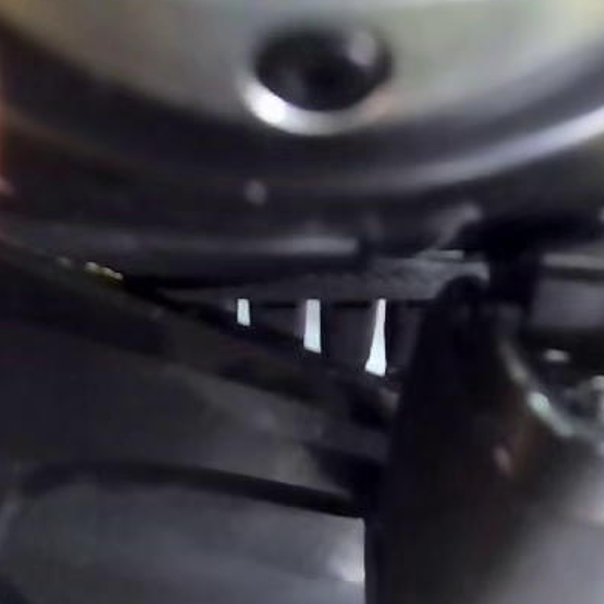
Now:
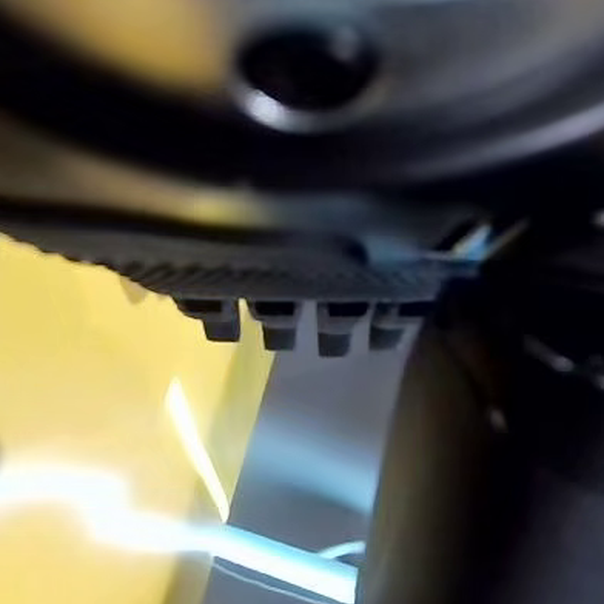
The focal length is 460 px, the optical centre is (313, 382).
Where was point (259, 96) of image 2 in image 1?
moved
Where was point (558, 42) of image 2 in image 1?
moved
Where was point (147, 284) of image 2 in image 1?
moved
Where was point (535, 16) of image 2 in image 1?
moved
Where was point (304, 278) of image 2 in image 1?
on the gripper
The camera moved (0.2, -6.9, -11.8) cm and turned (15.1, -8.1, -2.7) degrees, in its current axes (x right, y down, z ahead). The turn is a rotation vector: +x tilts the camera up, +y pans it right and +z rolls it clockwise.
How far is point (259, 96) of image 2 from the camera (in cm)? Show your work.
Match in image 1: it moved, so can't triangulate
Depth ~ 4.5 cm
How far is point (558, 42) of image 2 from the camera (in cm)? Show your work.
Match in image 1: it moved, so can't triangulate
Depth ~ 4.2 cm
